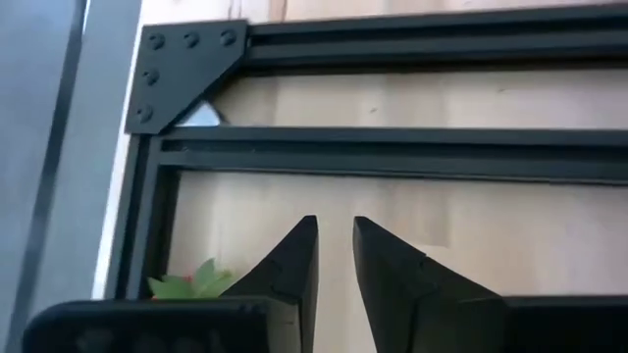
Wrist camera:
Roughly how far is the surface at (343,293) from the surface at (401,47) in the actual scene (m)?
0.117 metres
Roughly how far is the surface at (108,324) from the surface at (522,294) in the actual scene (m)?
0.155 metres
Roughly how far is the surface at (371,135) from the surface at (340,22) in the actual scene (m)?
0.058 metres
